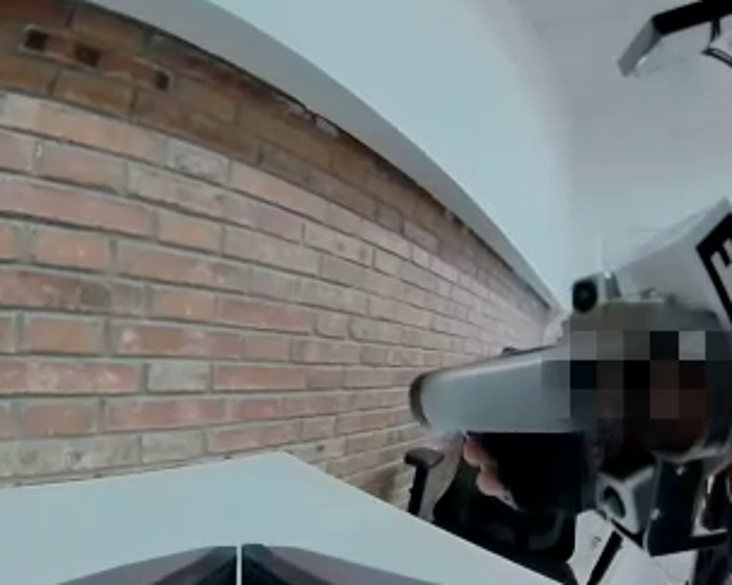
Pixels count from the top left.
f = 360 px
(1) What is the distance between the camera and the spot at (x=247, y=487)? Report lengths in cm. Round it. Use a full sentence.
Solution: From the lens, the spot at (x=247, y=487) is about 48 cm away.
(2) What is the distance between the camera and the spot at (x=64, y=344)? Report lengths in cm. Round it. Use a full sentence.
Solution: From the lens, the spot at (x=64, y=344) is about 35 cm away.
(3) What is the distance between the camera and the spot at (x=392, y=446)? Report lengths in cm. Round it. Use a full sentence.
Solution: From the lens, the spot at (x=392, y=446) is about 104 cm away.
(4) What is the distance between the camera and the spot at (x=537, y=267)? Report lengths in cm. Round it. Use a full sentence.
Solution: From the lens, the spot at (x=537, y=267) is about 183 cm away.
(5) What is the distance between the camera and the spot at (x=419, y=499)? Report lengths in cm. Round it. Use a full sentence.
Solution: From the lens, the spot at (x=419, y=499) is about 98 cm away.
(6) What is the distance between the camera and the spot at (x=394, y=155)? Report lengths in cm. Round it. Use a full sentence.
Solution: From the lens, the spot at (x=394, y=155) is about 86 cm away.
